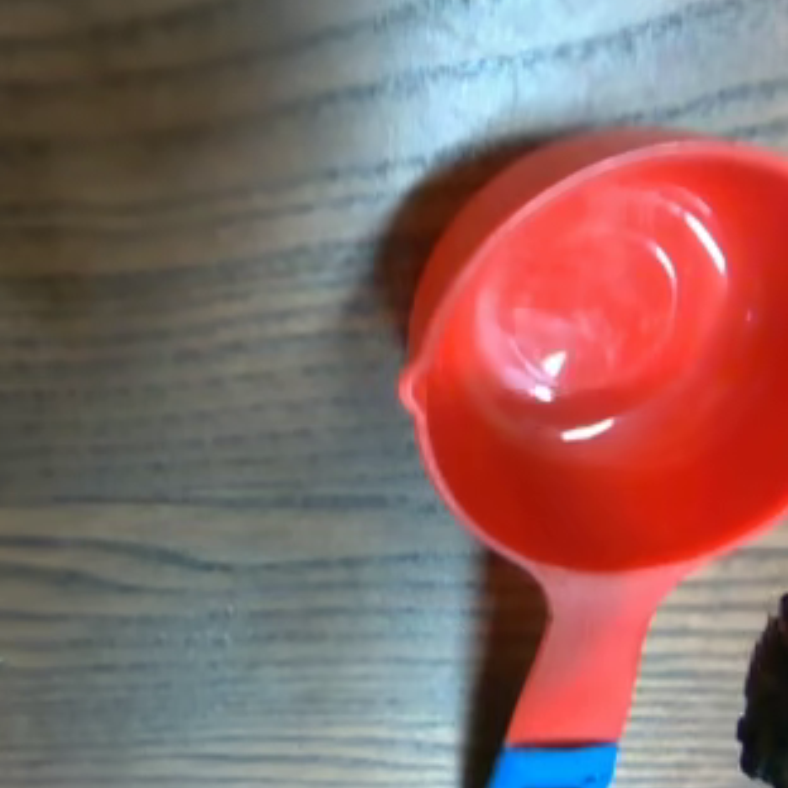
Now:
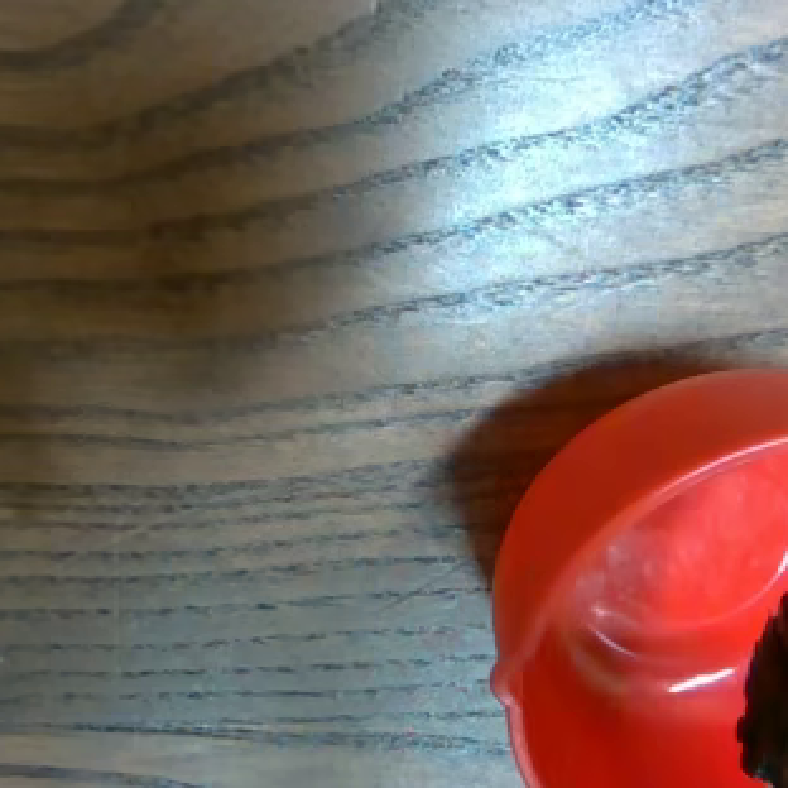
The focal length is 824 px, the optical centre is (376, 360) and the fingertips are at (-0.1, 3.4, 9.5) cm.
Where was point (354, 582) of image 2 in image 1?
[292, 356]
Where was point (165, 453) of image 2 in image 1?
[117, 243]
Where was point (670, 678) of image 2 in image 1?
[570, 423]
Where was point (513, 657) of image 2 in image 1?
[415, 365]
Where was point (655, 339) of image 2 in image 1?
[549, 122]
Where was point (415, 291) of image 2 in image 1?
[332, 84]
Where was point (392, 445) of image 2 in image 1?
[319, 228]
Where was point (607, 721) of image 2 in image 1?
[516, 460]
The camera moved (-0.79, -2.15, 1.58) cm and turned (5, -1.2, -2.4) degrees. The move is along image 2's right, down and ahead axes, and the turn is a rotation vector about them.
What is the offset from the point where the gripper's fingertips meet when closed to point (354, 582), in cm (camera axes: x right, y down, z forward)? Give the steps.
Same point in image 1: (292, 356)
Lens distortion: small
Corrected for the turn = (292, 356) rotated by (-5, 1.2, 2.4) degrees = (308, 425)
Shift in y = 425 − 582 = -157 px
Pixels from centre = 425 − 360 = 65 px
Depth = (focal length × move down − pixels from centre × move ahead) / shift = (824 × (-2.15) − 65 × 1.58) / (-157) = (-1771.6 − 102.7) / (-157) = -1874.3 / (-157) = 11.9 cm
Right of the camera = (x − centre x) × depth / focal length = (354 − 376) × 11.9 / 824 = -0.3 cm
Down from the camera = (y − centre y) × depth / focal length = (582 − 360) × 11.9 / 824 = 3.2 cm
Offset = (right, down, depth) − fingertips = (-0.3, 3.2, 11.9) − (-0.1, 3.4, 9.5) = (-0.2, -0.2, 2.4) cm
Between the fingers? no
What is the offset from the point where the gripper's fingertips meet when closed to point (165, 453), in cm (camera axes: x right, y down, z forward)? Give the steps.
Same point in image 1: (117, 243)
Lens distortion: small
Corrected for the turn = (117, 243) rotated by (-5, 1.2, 2.4) degrees = (142, 306)
Shift in y = 306 − 453 = -147 px
Pixels from centre = 306 − 360 = -54 px
Depth = (focal length × move down − pixels from centre × move ahead) / shift = (824 × (-2.15) − (-54) × 1.58) / (-147) = (-1771.6 − (-85.32)) / (-147) = -1686.28 / (-147) = 11.5 cm
Right of the camera = (x − centre x) × depth / focal length = (165 − 376) × 11.5 / 824 = -2.9 cm
Down from the camera = (y − centre y) × depth / focal length = (453 − 360) × 11.5 / 824 = 1.3 cm
Offset = (right, down, depth) − fingertips = (-2.9, 1.3, 11.5) − (-0.1, 3.4, 9.5) = (-2.8, -2.1, 2.0) cm
Between the fingers? no
